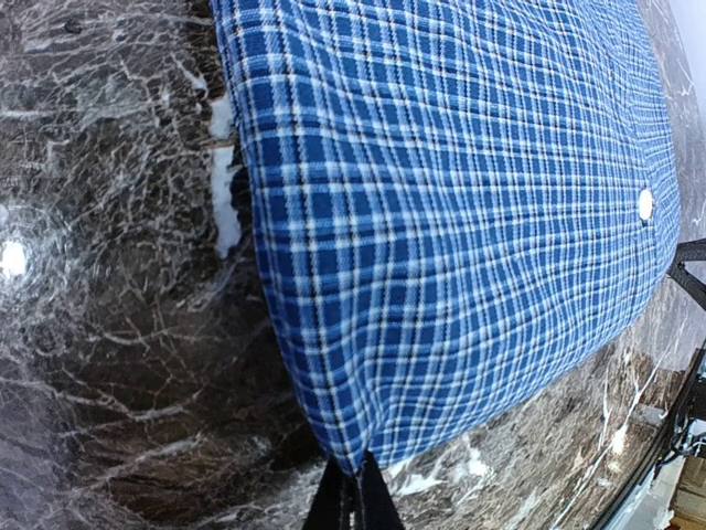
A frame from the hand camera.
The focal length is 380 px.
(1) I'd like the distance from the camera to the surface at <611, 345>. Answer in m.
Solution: 0.189 m
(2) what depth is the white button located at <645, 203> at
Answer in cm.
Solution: 12.8 cm
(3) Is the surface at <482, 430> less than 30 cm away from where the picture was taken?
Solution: yes
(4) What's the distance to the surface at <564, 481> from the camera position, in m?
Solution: 0.181 m
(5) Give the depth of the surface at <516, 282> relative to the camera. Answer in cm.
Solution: 10.0 cm
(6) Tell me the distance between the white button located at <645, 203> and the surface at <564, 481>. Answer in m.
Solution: 0.170 m
